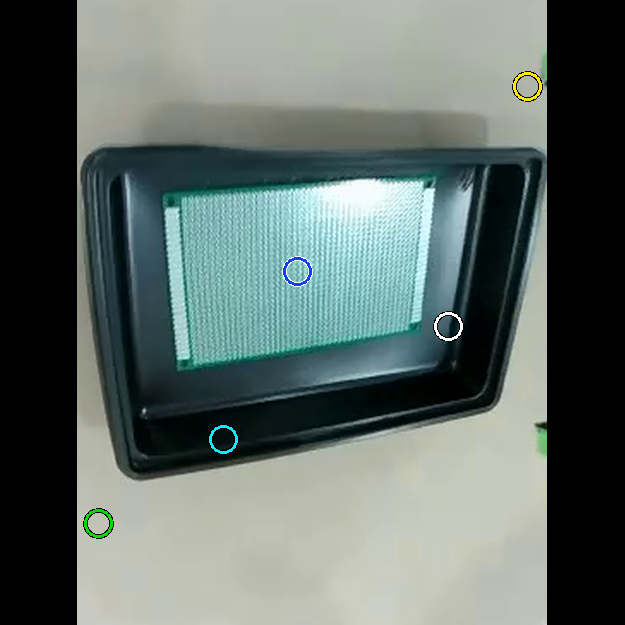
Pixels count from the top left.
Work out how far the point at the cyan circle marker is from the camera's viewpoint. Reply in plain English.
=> Roughly 10.4 inches.
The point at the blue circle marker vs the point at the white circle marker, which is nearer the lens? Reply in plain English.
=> Should be the point at the blue circle marker.
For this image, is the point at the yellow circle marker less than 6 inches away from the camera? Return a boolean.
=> false
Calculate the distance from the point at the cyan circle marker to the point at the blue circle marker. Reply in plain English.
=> Around 3.2 inches.
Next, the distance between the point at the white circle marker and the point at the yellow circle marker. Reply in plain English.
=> 5.0 inches
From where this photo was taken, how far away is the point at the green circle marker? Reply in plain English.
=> 11.5 inches or so.
